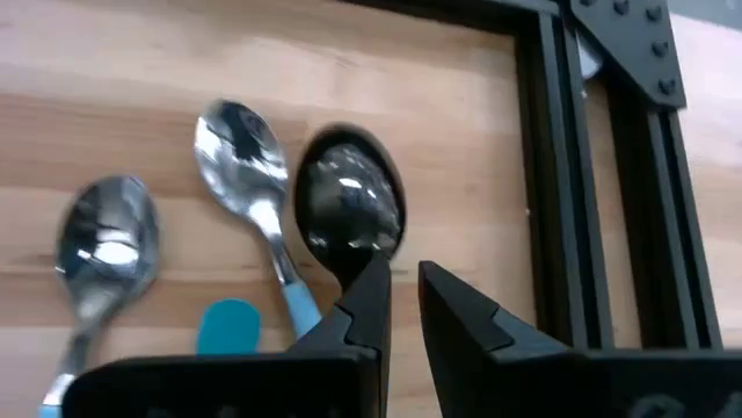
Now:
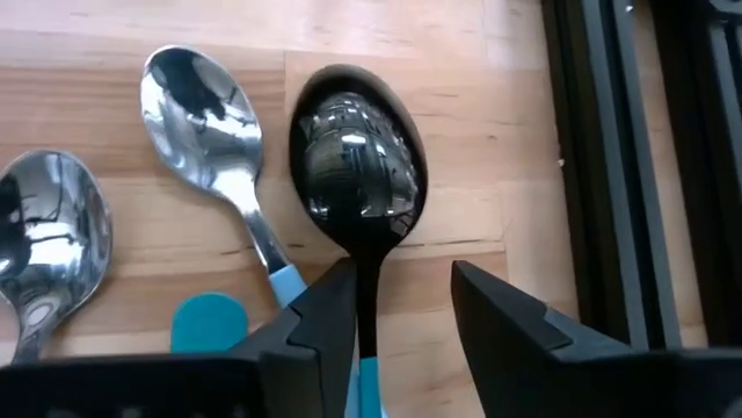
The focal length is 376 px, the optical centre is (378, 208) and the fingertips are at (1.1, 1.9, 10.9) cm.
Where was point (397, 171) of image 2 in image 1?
[383, 212]
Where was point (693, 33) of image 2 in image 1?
[637, 116]
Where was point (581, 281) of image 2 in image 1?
[540, 313]
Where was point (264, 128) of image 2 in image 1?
[288, 168]
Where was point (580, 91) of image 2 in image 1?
[544, 155]
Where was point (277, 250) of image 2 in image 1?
[290, 267]
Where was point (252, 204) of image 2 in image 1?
[275, 229]
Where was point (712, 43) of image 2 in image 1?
[649, 125]
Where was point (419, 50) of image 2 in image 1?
[417, 112]
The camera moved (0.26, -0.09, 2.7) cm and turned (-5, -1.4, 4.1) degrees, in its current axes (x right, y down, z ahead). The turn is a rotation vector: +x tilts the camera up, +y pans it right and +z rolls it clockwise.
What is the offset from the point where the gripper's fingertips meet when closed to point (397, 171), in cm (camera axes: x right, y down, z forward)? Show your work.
Match in image 1: (383, 212)
Lens distortion: small
Corrected for the turn = (383, 212) rotated by (5, 1.4, -4.1) degrees = (391, 178)
Disparity in y = 178 - 171 = 7 px, too small to triangulate
Depth ~ 10.2 cm
Right of the camera = (x - centre x) * depth / focal length = (397 - 378) * 10.2 / 376 = 0.5 cm
Down from the camera = (y - centre y) * depth / focal length = (171 - 208) * 10.2 / 376 = -1.0 cm
From the fingertips = (right, down, depth) - fingertips = (0.5, -1.0, 10.2) - (1.1, 1.9, 10.9) = (-0.6, -2.9, -0.7) cm
Between the fingers? no
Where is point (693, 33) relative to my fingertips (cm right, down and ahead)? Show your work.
Match in image 1: (637, 116)
Lens distortion: small
Corrected for the turn = (637, 116) rotated by (5, 1.4, -4.1) degrees = (650, 59)
Disparity in x = 650 - 693 = -43 px
Pixels from centre = 650 - 378 = 272 px
Depth = (focal length * move right - pixels from centre * move ahead) / disparity = (376 * 0.26 - 272 * 2.7) / (-43) = (97.76 - 734.4) / (-43) = -636.64 / (-43) = 14.8 cm
Right of the camera ~ 12.6 cm
Down from the camera ~ -7.0 cm
From the fingertips = (right, down, depth) - fingertips = (12.6, -7.0, 14.8) - (1.1, 1.9, 10.9) = (11.5, -8.9, 3.9) cm
Between the fingers? no
